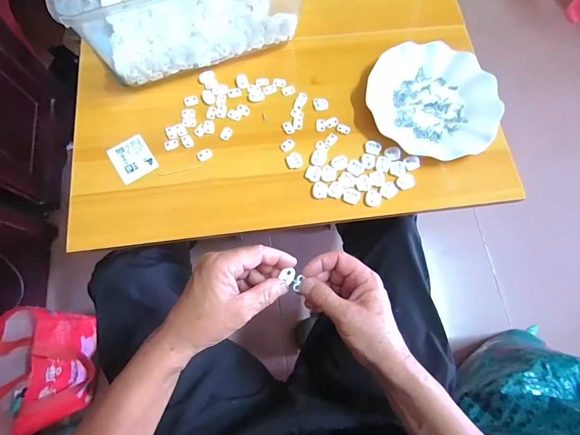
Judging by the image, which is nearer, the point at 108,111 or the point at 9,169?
the point at 108,111

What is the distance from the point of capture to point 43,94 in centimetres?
87.4

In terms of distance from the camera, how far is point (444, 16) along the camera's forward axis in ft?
1.939

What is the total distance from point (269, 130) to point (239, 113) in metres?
0.050

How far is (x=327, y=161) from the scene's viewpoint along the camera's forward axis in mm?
450

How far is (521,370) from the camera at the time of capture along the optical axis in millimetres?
622

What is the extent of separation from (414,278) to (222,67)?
42.3cm

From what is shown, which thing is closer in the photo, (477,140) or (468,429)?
(468,429)

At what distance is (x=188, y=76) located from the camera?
0.486 metres

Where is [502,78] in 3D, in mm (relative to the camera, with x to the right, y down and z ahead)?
(1109, -721, 1728)

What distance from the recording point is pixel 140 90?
478mm

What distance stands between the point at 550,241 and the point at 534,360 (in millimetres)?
1006

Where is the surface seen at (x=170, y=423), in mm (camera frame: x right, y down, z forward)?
(-143, 247, 399)

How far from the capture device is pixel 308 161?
1.478 ft

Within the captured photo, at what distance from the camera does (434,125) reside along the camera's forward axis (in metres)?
0.468

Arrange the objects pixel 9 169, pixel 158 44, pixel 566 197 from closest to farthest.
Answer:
1. pixel 158 44
2. pixel 9 169
3. pixel 566 197

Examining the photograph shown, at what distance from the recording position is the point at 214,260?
0.313 m

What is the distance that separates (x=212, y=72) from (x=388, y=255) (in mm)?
377

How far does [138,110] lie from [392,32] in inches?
15.00

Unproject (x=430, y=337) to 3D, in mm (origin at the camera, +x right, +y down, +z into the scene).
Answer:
(199, 170, 471)

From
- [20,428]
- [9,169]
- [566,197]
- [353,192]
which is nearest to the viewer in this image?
[353,192]

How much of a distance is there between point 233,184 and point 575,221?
146.5cm

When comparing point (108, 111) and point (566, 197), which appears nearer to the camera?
point (108, 111)
